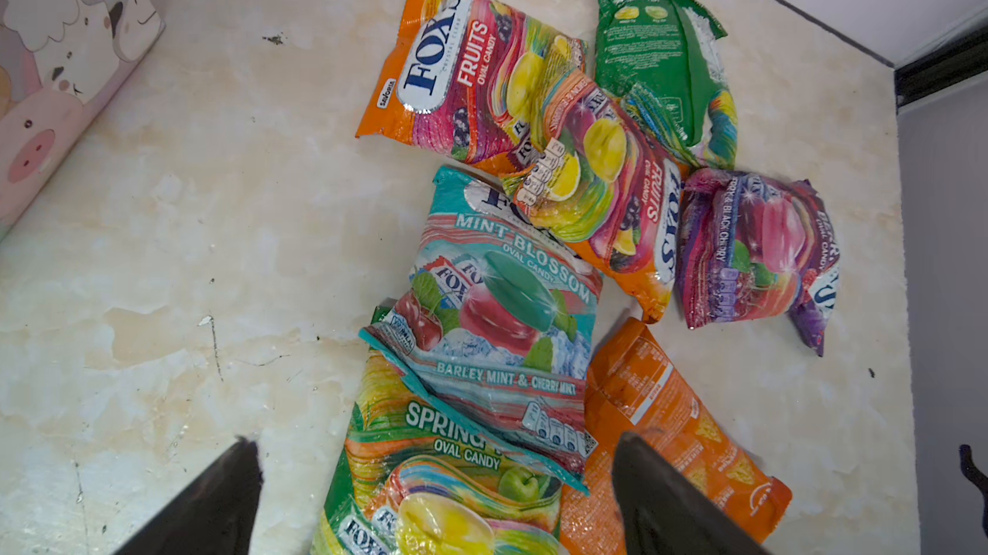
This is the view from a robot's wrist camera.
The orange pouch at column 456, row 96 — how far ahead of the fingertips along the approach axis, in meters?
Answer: Close to 0.211 m.
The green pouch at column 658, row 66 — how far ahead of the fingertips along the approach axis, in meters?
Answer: Close to 0.269 m.
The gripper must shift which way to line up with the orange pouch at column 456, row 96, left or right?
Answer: Right!
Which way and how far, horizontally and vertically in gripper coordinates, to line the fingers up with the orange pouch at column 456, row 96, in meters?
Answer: The gripper should go 0.011 m right and 0.050 m up.
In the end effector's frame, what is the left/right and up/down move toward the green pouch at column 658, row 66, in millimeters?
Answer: The sideways and vertical offset from the gripper's axis to the green pouch at column 658, row 66 is 172 mm right and 62 mm up.
